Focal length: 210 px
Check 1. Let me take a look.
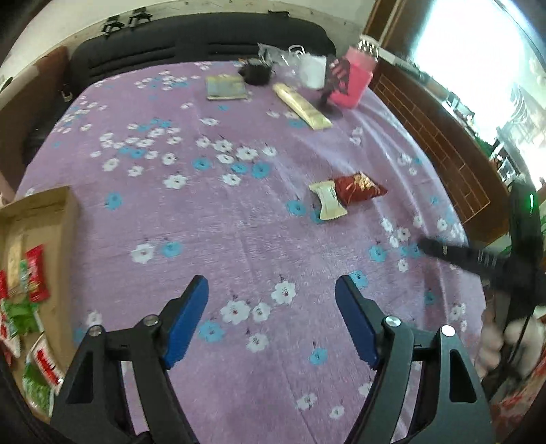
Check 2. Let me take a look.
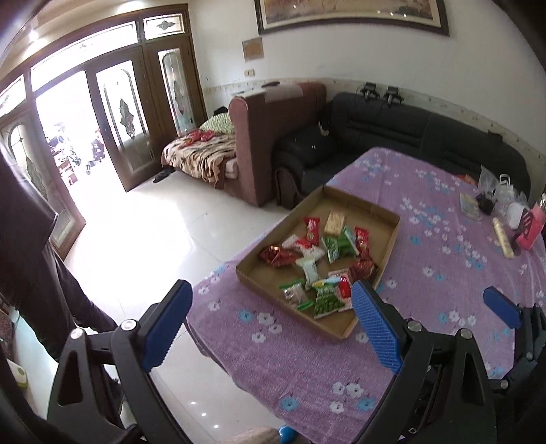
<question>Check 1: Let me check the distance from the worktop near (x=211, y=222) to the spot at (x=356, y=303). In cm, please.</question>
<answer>About 16.9 cm</answer>
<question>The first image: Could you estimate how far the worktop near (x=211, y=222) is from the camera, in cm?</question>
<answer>About 21.5 cm</answer>
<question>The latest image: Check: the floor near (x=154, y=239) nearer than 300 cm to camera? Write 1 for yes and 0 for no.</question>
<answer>1</answer>
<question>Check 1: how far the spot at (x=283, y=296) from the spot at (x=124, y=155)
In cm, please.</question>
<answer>About 27.8 cm</answer>
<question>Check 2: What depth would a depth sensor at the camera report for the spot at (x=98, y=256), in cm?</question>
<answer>About 147.4 cm</answer>
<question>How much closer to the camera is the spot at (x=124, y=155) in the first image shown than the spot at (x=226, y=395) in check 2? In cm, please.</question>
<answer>49.6 cm</answer>
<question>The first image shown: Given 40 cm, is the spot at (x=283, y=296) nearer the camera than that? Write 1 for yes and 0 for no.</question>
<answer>1</answer>
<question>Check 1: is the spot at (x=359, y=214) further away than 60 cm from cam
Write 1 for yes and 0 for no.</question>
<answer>0</answer>
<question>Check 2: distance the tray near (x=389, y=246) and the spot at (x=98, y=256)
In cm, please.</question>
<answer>About 219.2 cm</answer>
